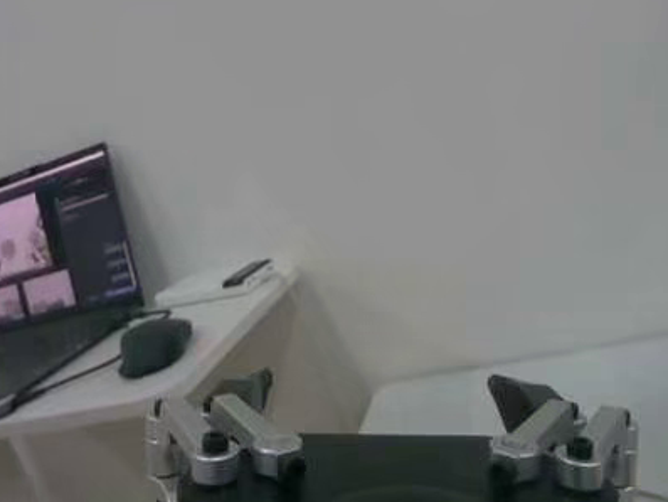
<question>Estimate the distance from the camera to point <312, 177>. No need to be exact. Say it as you would aloud.</question>
<answer>thirty inches</answer>
<question>Distance of point <116, 480> from the lens? No need to be exact. Say it as you would aloud.</question>
<answer>forty inches</answer>
<question>Please compute the straight-line distance between point <53, 113> and point <116, 480>. No need to be exact. Say it as you would aloud.</question>
<answer>twenty-six inches</answer>
<question>Checking: how far is point <310, 421> from my camera right now? No need to be exact. Say it as you would aloud.</question>
<answer>thirty-four inches</answer>
<question>Between point <581, 22> and point <53, 113>, which is further from where the shot was taken?</question>
<answer>point <53, 113></answer>
<question>What depth would a depth sensor at the camera report for point <397, 46>? No need to be exact. Say it as you would aloud.</question>
<answer>twenty-seven inches</answer>
<question>Estimate the distance from the camera to point <251, 231>. No need to be exact. Say it as you would aloud.</question>
<answer>thirty-two inches</answer>
